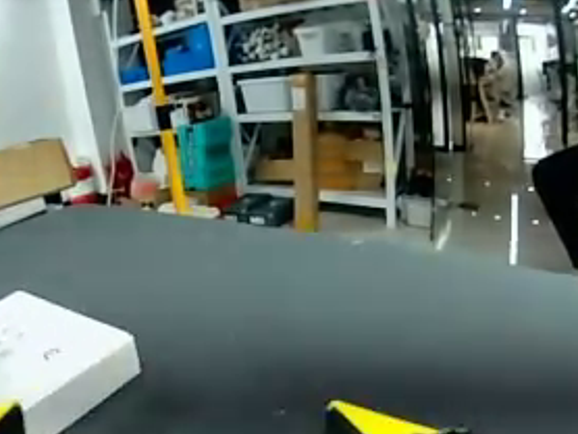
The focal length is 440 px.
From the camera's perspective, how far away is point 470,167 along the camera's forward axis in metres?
4.017

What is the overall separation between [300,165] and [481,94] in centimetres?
391.1

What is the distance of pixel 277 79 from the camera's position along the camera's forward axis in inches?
109.54

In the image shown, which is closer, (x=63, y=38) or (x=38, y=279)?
(x=38, y=279)

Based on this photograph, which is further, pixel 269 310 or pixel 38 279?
pixel 38 279

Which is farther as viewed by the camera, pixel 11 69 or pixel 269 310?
pixel 11 69

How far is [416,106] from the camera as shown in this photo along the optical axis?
274.9 cm

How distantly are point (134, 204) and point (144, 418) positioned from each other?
3.179 m

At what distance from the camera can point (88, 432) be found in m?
0.287

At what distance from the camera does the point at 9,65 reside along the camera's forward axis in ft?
9.529

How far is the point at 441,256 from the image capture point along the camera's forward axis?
0.569 metres

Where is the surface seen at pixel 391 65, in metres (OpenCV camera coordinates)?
(0.681, -0.928, 2.567)

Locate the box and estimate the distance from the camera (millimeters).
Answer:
[30, 360], 307 millimeters

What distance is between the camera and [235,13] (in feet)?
9.355

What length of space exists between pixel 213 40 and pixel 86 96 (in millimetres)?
1338

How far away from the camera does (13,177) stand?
1.304 meters

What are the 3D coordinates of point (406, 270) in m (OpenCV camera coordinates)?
(0.152, 0.065, 0.539)

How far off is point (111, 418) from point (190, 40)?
10.418 ft
